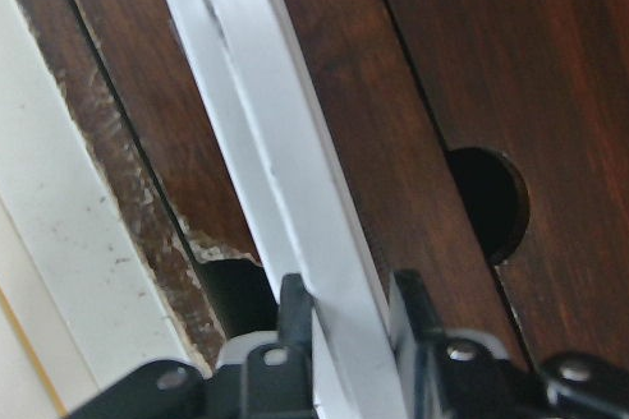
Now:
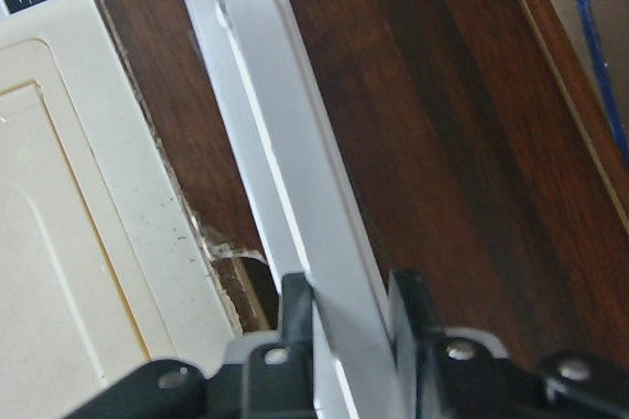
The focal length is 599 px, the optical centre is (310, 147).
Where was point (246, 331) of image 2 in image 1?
hidden
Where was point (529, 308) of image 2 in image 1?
out of view
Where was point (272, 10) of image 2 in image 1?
moved
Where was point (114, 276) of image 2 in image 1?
[16, 323]
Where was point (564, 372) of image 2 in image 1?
on the gripper
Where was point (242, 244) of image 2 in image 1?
moved
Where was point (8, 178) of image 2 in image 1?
out of view
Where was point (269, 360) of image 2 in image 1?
on the gripper
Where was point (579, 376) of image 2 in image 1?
on the gripper
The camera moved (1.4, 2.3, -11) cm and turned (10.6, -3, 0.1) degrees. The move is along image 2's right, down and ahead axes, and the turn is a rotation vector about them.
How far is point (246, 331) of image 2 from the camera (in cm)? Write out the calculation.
In image 1: hidden, so can't triangulate
Depth ≈ 27.0 cm
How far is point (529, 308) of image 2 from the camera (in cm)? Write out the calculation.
In image 1: out of view, so can't triangulate
Depth ≈ 28.4 cm
